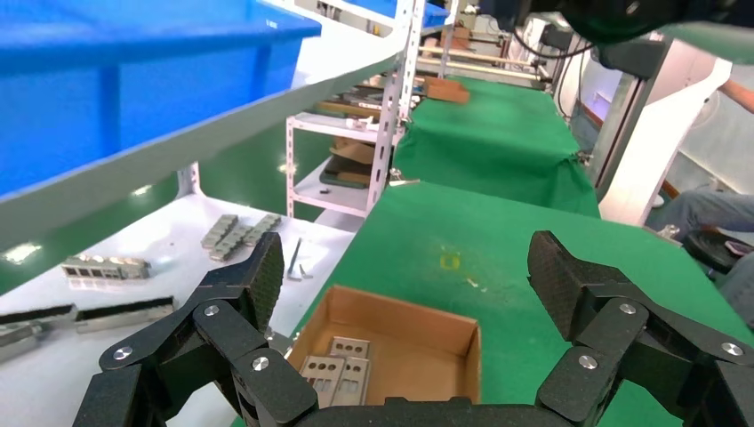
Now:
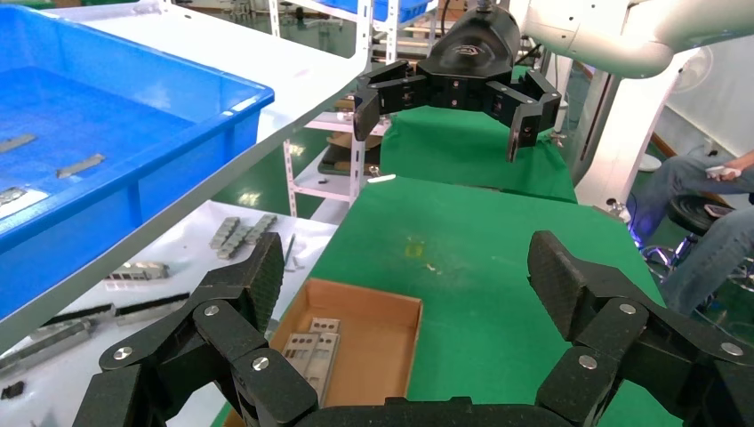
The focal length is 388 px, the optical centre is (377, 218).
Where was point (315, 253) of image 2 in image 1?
[327, 261]
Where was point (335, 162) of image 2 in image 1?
[338, 172]
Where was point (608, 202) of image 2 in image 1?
hidden
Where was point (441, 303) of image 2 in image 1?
[492, 327]
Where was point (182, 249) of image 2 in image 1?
[168, 246]
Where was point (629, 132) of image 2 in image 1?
[648, 160]
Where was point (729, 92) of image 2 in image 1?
[734, 133]
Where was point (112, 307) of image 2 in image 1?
[73, 309]
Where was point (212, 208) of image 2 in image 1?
[206, 204]
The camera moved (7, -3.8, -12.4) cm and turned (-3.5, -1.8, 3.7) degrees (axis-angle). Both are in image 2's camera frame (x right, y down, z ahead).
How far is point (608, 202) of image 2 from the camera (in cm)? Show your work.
Match in image 1: hidden, so can't triangulate
Depth by eye ≈ 186.3 cm
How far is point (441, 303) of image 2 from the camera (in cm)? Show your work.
Match in image 1: (492, 327)
Lens distortion: small
Without the rotation = (492, 327) rotated by (3.5, 1.8, -3.7) degrees = (510, 295)
Shift in x = 510 − 441 = 69 px
Pixels from centre = 510 − 377 = 133 px
Depth = (focal length × move right − pixels from centre × move ahead) / shift = (388 × 7 − 133 × (-12.4)) / 69 = (2716 − (-1649.2)) / 69 = 4365.2 / 69 = 63.3 cm
